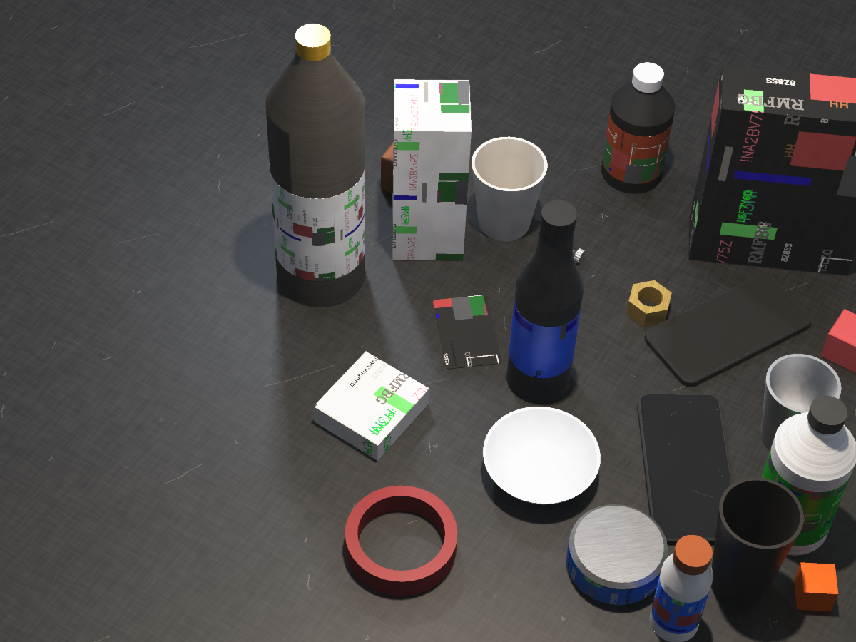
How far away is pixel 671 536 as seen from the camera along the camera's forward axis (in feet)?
4.892

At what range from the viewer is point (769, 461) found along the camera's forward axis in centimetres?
144.2

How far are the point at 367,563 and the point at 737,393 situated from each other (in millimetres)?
404

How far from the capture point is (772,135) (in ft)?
5.133

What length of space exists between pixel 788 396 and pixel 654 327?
15.1cm

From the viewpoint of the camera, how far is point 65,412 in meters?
1.568

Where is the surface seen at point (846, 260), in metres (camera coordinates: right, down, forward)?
(0.416, -0.060, 1.683)

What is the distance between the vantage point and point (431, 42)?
1903 millimetres

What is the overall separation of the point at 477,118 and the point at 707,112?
251 millimetres

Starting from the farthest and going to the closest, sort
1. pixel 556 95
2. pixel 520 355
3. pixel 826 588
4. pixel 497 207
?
1. pixel 556 95
2. pixel 497 207
3. pixel 520 355
4. pixel 826 588

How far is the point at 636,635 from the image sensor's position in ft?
4.718

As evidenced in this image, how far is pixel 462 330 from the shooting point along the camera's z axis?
164.1cm

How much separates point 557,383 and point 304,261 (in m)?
0.266

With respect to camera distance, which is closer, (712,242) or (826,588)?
(826,588)

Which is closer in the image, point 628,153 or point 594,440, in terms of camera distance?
point 594,440

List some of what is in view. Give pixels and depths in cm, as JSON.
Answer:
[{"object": "cup", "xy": [757, 523], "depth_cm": 144.3}]

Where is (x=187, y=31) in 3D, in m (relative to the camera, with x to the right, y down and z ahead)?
(-0.270, -0.325, 1.904)

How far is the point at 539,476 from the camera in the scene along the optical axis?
1533 mm
